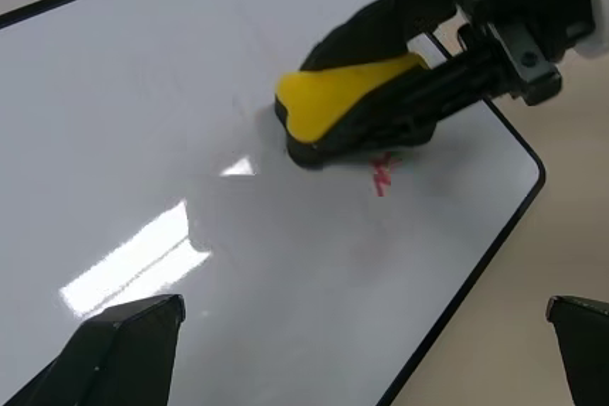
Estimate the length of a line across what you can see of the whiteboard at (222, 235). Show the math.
True span ~ 19.1 cm
Endpoints: (12, 23), (382, 398)
Apparent span = sqrt((382 - 12)**2 + (398 - 23)**2) = 527 px
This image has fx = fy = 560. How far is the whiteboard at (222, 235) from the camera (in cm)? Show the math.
Depth = focal length * true span / apparent span = 560 * 19.1 / 527 = 20.3 cm
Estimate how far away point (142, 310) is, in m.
0.087
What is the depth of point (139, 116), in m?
0.206
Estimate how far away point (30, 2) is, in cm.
22.0
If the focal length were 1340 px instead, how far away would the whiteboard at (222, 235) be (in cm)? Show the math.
Depth = focal length * true span / apparent span = 1340 * 19.1 / 527 = 48.6 cm
